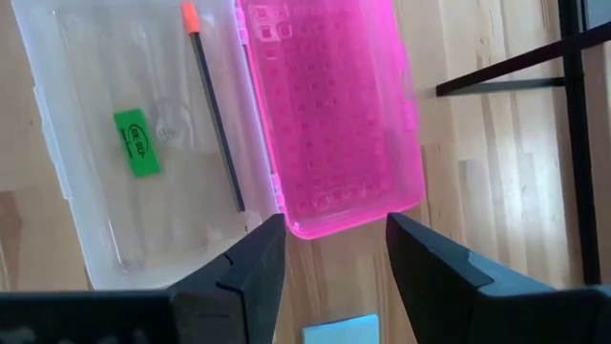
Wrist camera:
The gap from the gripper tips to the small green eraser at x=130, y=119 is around 19.6 centimetres.
